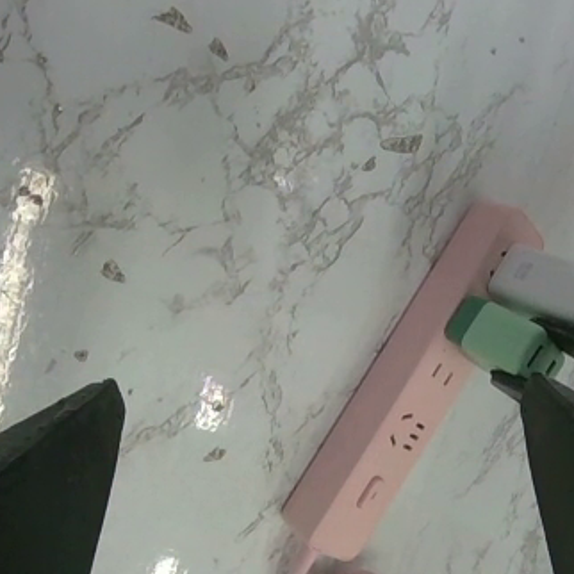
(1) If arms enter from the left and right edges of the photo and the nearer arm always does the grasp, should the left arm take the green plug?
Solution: no
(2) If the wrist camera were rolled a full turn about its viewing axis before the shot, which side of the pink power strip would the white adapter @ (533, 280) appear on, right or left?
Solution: right
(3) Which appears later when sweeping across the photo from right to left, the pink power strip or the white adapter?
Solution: the pink power strip
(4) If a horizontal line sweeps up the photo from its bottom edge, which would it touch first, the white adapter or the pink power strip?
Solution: the pink power strip
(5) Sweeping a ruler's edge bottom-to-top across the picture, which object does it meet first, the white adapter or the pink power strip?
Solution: the pink power strip
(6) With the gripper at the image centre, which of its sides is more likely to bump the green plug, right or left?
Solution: right
